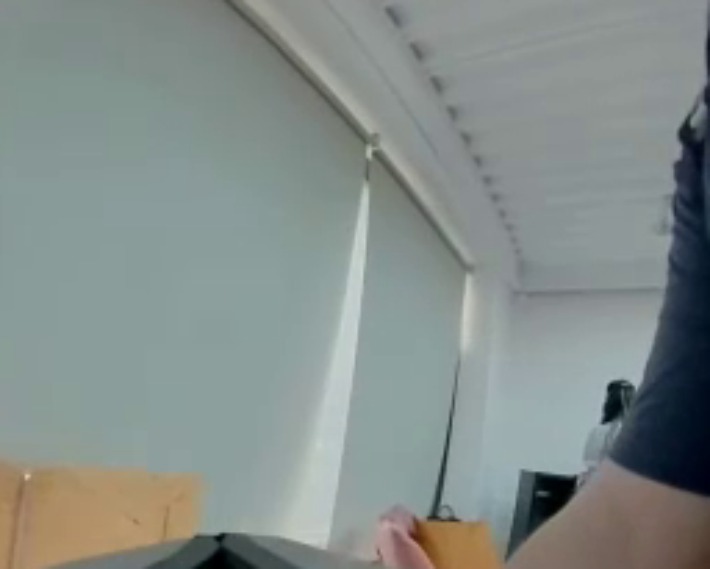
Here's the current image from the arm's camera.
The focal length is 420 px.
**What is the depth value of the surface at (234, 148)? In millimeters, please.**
Approximately 1367 mm.

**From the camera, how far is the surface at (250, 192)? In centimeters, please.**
Approximately 141.9 cm.

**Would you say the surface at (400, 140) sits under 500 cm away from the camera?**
Yes.

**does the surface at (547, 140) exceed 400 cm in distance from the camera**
No.

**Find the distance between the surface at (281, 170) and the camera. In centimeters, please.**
Approximately 158.7 cm.

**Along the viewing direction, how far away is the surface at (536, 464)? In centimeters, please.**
Approximately 336.7 cm.

